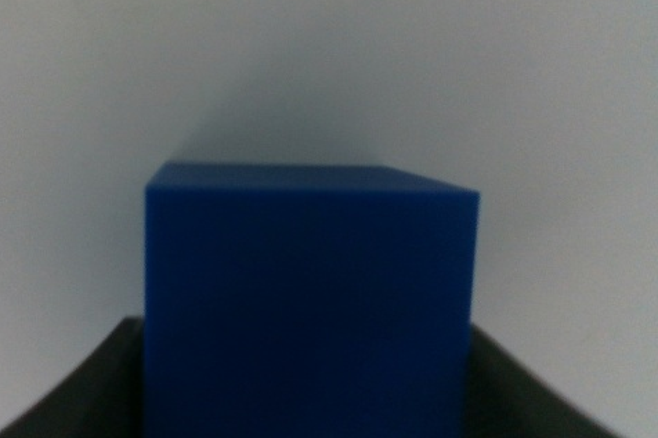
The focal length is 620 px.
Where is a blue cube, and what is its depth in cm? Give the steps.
Position in the image: (310, 257)
Opposite edges: (146, 305), (469, 309)
Span in pixels = sqrt((469 - 146)^2 + (309 - 305)^2) = 323 px
True span ≈ 5.2 cm
Depth = focal length * true span / span in pixels = 620 * 5.2 / 323 = 10.0 cm
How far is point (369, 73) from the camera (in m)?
0.142
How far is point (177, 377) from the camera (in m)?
0.100
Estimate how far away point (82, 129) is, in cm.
13.8
